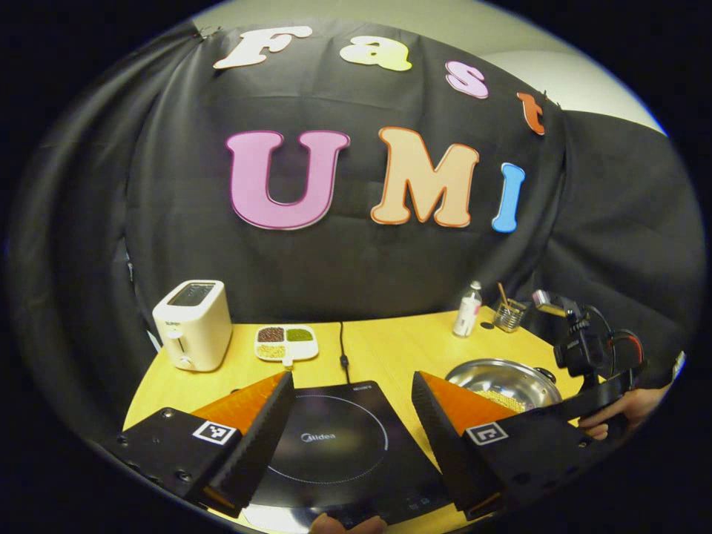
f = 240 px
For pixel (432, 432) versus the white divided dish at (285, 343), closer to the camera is pixel (432, 432).
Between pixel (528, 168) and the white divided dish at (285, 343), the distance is 40.8 inches.
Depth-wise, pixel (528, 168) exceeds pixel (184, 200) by 5.7 inches.
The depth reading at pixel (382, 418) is 11.8 inches.
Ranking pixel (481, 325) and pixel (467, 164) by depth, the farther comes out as pixel (481, 325).
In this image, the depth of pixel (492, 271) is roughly 30.2 inches.
